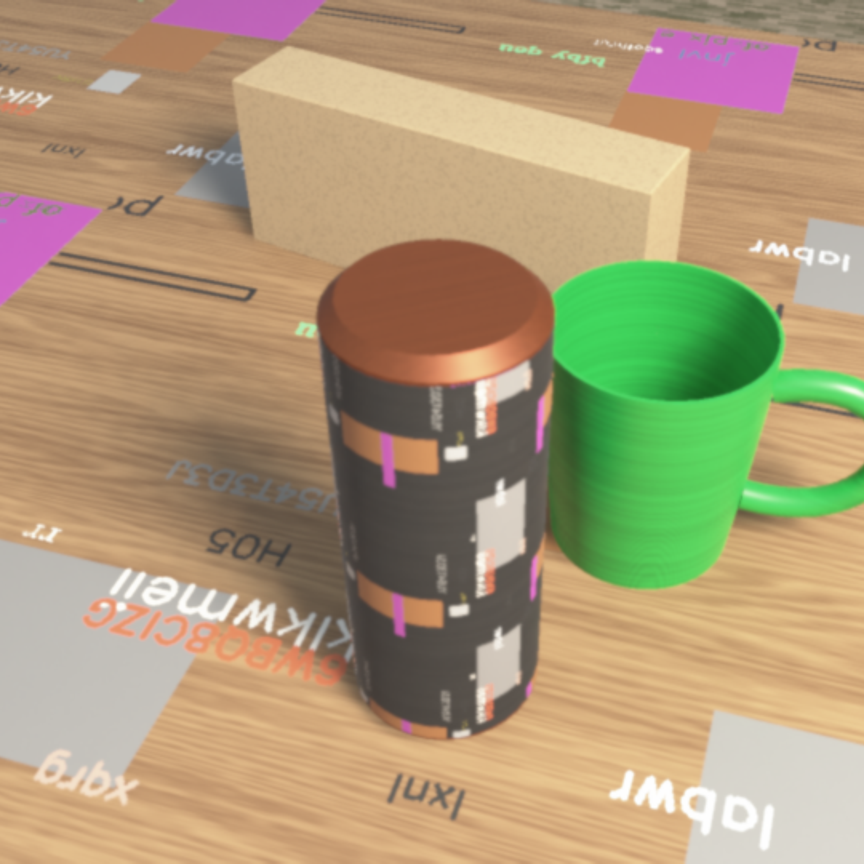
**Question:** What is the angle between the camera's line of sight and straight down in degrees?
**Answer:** 49

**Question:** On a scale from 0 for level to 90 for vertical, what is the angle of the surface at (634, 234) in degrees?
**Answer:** 90

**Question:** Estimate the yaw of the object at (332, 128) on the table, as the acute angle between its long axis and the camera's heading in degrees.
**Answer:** 58

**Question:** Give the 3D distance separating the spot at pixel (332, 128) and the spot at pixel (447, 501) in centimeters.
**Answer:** 25

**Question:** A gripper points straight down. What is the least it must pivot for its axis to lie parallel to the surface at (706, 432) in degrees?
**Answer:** 3

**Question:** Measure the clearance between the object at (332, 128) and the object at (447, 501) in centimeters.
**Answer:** 14

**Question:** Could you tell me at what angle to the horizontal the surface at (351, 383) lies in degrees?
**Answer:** 90

